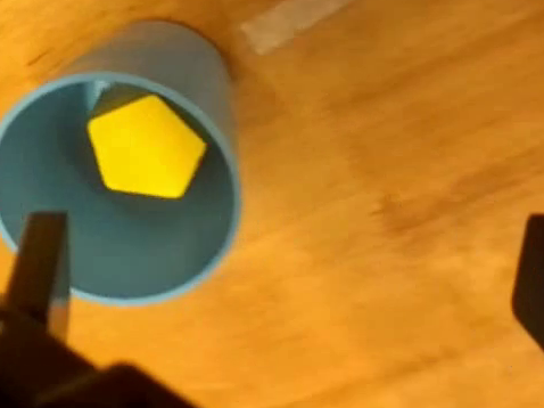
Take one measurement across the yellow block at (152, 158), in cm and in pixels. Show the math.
True span ≈ 3.6 cm
Edges: (130, 102), (168, 197)
Apparent span = √((168 − 130)² + (197 − 102)²) = 102 px
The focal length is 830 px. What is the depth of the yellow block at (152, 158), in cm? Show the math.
Depth = focal length × true span ÷ apparent span = 830 × 3.6 ÷ 102 = 29.3 cm
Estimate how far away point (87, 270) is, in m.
0.277
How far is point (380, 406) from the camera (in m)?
0.403
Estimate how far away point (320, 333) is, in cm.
38.8
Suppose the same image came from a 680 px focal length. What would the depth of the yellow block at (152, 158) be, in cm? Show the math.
Depth = focal length × true span ÷ apparent span = 680 × 3.6 ÷ 102 = 24.0 cm
